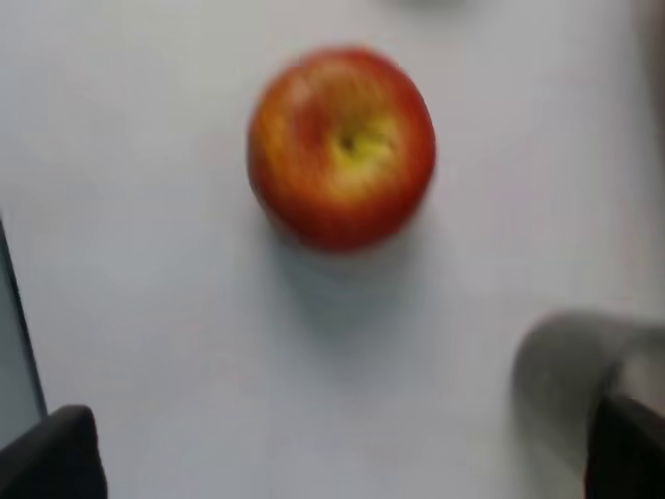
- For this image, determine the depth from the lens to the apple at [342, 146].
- ~24.9 cm
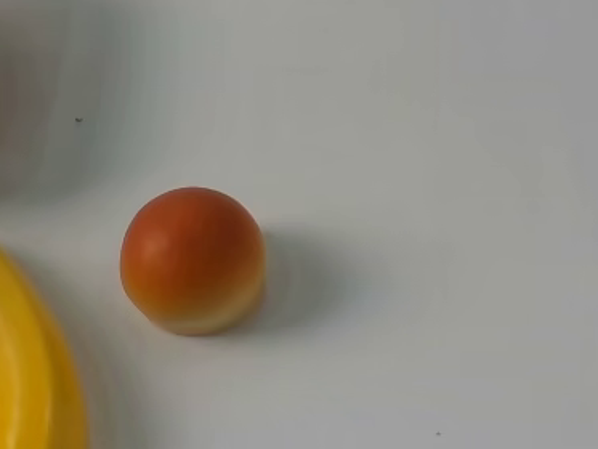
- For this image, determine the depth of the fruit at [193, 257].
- ~41.2 cm
